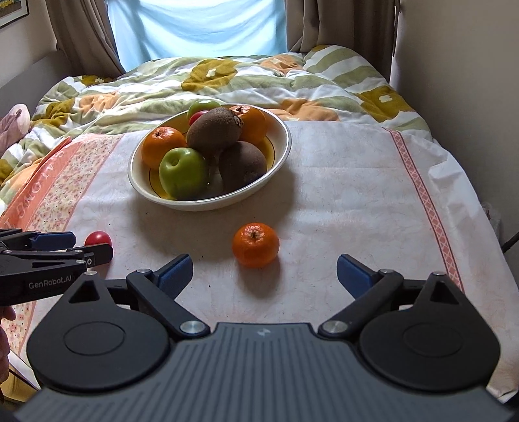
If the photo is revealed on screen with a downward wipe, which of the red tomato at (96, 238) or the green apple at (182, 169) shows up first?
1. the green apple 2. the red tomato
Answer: 1.
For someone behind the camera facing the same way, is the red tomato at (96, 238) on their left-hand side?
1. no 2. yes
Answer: 2.
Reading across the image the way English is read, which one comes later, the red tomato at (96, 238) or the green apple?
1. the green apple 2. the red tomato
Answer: 1.
